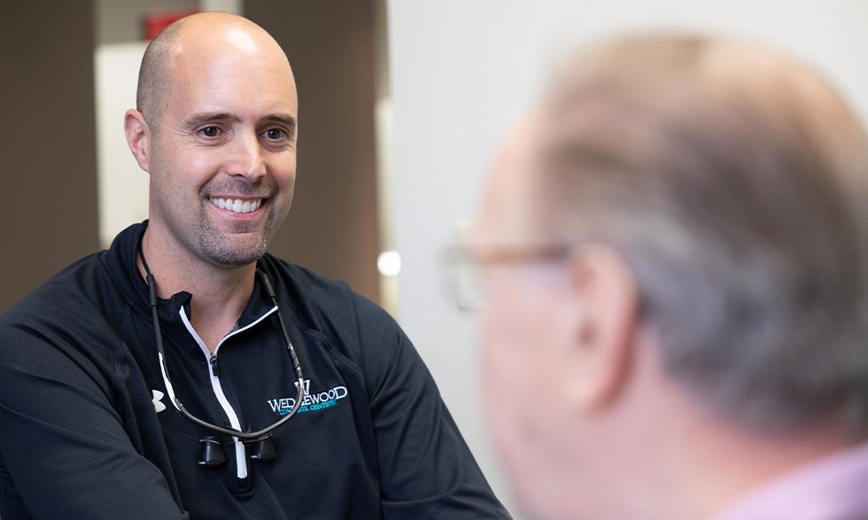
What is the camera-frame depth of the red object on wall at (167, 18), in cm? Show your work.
Edges: (143, 39), (196, 8)
Real span across the view ≈ 9.7 cm
Span in pixels = √((196 - 143)² + (39 - 8)²) = 61 px
Focal length ≈ 1780 px
Distance from the camera = focal length · real span / span in pixels = 1780 · 9.7 / 61 = 283.0 cm
